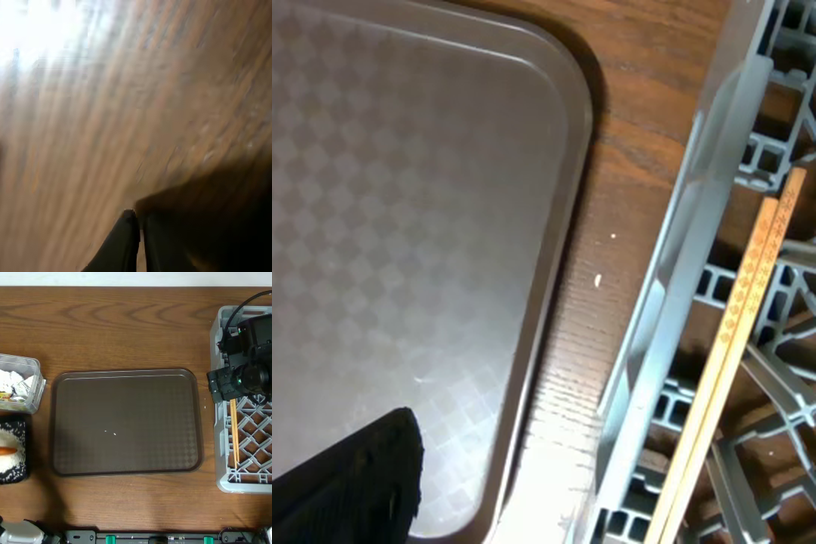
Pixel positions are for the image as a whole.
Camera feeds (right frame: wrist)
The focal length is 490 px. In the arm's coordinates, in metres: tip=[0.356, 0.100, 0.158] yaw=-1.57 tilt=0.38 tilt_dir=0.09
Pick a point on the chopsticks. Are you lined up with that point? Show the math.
Chopsticks: pixel (742, 327)
Going straight down, the gripper lands at: (625, 337)
Offset right in the picture ≈ 0.056 m
Offset up in the picture ≈ 0.001 m
Picture right, in the arm's axes = (cos(yaw), sin(yaw)) = (cos(-1.57), sin(-1.57)) = (0.001, -1.000)
Picture up, in the arm's axes = (-sin(yaw), cos(yaw)) = (1.000, 0.001)
Move = offset right × picture right + offset up × picture up = 0.056 × (0.001, -1.000) + 0.001 × (1.000, 0.001) = (0.001, -0.056) m
Goal = tip + move = (0.356, 0.100) + (0.001, -0.056) = (0.357, 0.044) m
Distance to move = √(0.001² + (-0.056)²) = 0.056 m
Lined up (within 0.02 m)? 0.056 ≥ 0.02, so no
